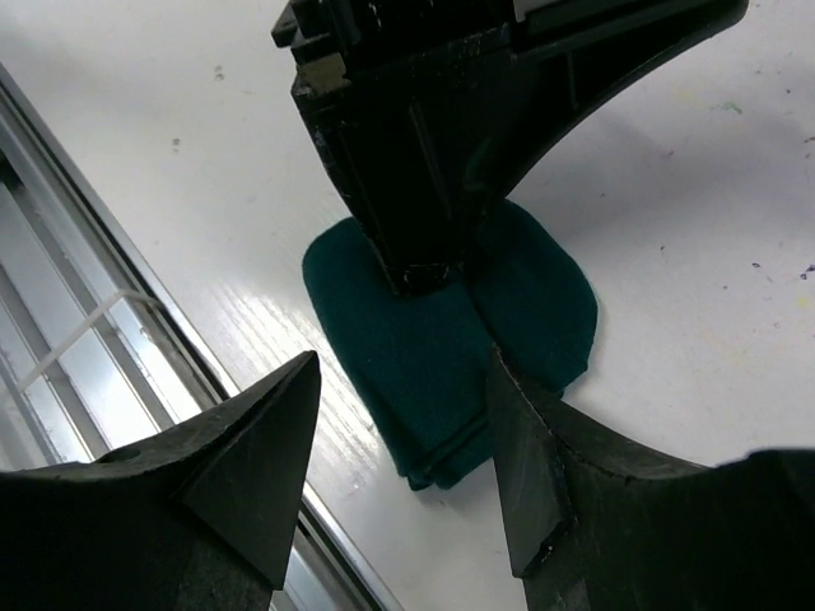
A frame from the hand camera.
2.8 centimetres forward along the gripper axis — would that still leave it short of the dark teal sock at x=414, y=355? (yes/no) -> No.
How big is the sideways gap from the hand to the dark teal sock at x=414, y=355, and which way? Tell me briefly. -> 0.4 centimetres right or so.
